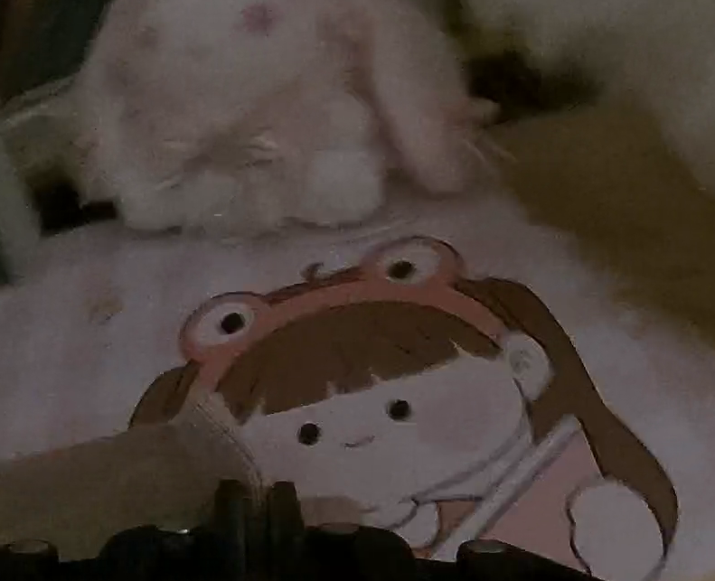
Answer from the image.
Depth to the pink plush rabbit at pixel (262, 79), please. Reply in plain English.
Somewhere near 32 cm.
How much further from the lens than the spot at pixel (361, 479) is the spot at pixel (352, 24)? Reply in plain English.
Close to 7 cm.
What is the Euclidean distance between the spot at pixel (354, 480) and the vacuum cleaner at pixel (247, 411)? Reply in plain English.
No vacuum cleaner in view, so I can't say.
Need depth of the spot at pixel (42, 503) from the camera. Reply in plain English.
It's about 23 cm away.
